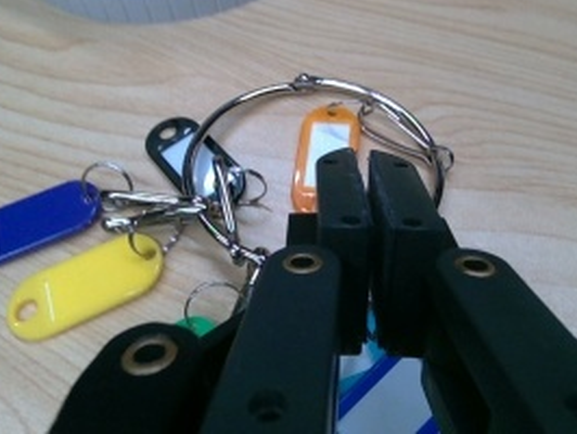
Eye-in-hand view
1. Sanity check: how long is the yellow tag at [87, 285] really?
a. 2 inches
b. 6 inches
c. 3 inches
a.
